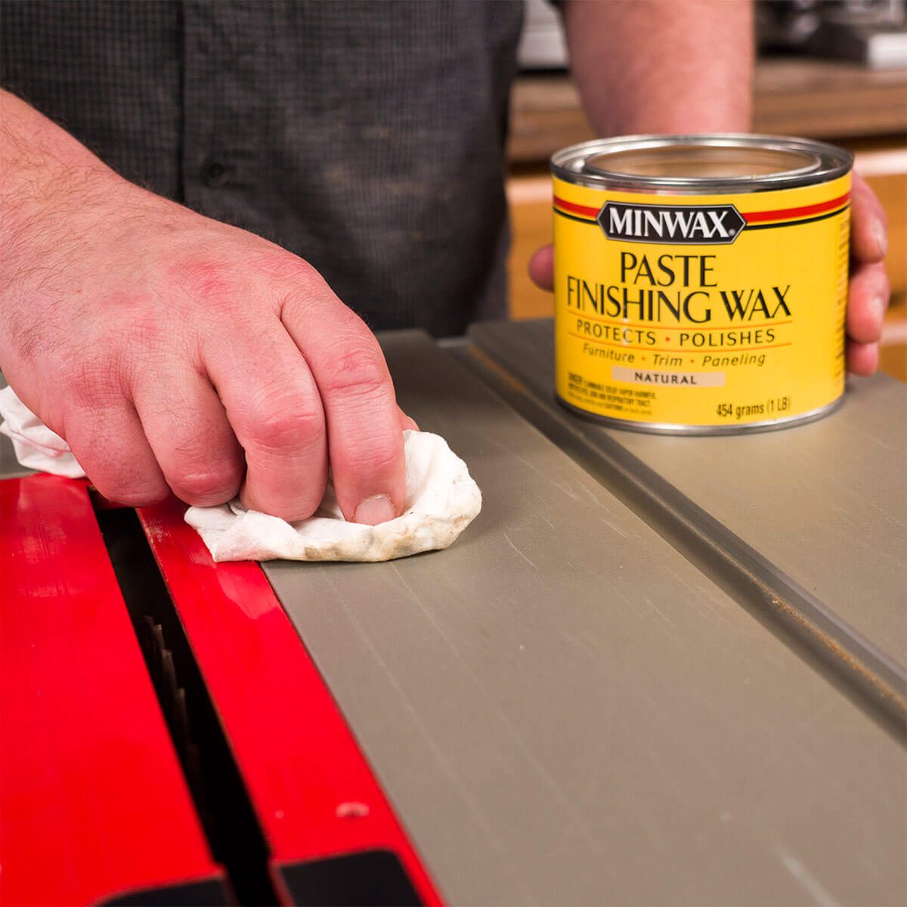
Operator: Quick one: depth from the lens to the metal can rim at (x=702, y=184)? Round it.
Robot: 0.56 meters.
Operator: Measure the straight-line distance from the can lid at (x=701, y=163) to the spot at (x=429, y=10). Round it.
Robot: 0.22 meters.
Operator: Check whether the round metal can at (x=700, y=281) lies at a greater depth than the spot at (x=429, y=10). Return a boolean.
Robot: False
